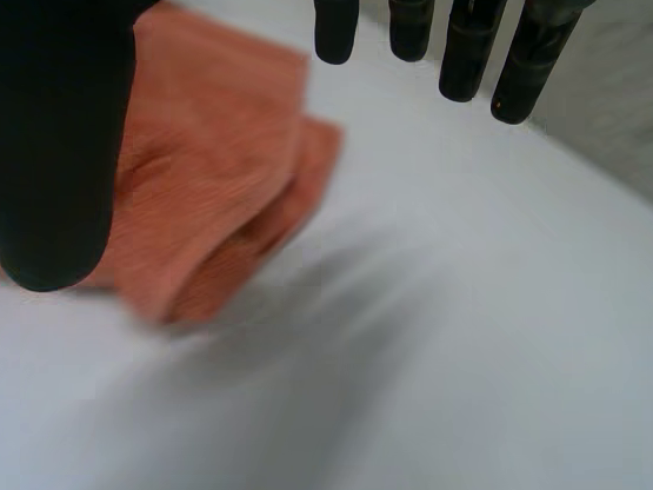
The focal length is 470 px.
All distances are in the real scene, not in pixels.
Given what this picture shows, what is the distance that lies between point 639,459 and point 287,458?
0.22 meters

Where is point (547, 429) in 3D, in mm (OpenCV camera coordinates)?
(125, 104, 268)

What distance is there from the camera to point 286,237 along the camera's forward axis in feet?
0.99

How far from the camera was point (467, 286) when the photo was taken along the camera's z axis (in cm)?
33.6

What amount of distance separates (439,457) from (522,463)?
0.05 metres

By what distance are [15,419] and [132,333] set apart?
0.05m

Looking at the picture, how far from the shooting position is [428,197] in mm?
411

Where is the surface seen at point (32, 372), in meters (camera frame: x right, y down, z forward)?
(-0.119, 0.052, 0.185)

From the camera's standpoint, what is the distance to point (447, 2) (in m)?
0.66

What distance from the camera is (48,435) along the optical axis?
0.567 feet

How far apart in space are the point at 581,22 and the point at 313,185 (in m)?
0.46

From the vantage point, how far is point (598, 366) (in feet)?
1.07

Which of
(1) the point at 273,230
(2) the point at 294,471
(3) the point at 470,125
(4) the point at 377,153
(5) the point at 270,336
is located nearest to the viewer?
(2) the point at 294,471

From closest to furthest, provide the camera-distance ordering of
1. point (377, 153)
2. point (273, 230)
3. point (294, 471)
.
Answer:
point (294, 471) → point (273, 230) → point (377, 153)

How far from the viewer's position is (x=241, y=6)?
0.61m

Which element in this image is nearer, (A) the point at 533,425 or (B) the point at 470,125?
(A) the point at 533,425

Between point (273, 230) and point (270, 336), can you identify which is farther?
point (273, 230)

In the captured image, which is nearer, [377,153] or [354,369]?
[354,369]

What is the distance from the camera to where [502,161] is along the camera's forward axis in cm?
54.9

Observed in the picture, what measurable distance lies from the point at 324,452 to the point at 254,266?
10.9 cm

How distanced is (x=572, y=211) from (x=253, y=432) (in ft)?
1.50

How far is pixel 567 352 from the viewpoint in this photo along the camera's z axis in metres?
0.32

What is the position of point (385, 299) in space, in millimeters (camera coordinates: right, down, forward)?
(37, 34, 295)
